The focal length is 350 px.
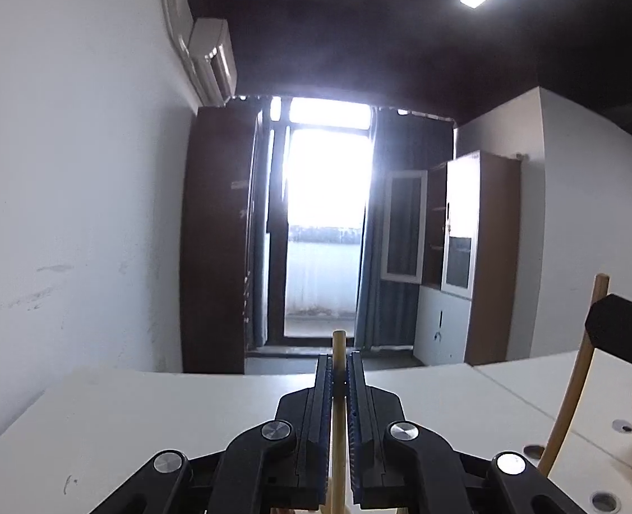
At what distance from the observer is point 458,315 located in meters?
2.314

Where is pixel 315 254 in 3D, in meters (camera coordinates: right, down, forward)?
(-0.005, -0.025, 3.309)

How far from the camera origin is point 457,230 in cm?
241.8

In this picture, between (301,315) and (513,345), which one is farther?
(301,315)

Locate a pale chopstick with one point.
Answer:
(337, 495)

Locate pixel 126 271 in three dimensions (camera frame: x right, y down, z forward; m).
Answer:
(-0.788, 0.046, 1.276)

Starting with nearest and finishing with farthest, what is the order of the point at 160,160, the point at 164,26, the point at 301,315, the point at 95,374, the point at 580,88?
1. the point at 95,374
2. the point at 164,26
3. the point at 160,160
4. the point at 580,88
5. the point at 301,315

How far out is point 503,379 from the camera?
0.809 m

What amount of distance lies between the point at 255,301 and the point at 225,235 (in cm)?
109.5

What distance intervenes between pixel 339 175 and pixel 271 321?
5.045ft

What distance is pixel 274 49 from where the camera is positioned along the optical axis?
8.012 feet

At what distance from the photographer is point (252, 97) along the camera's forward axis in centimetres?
305.5

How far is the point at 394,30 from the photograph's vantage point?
2.148 m

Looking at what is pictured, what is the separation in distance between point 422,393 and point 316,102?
3.066m

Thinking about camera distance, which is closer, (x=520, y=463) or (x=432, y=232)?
(x=520, y=463)

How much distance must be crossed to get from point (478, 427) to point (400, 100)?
9.883 ft

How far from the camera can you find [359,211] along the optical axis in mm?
3280

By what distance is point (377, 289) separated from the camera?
3131 mm
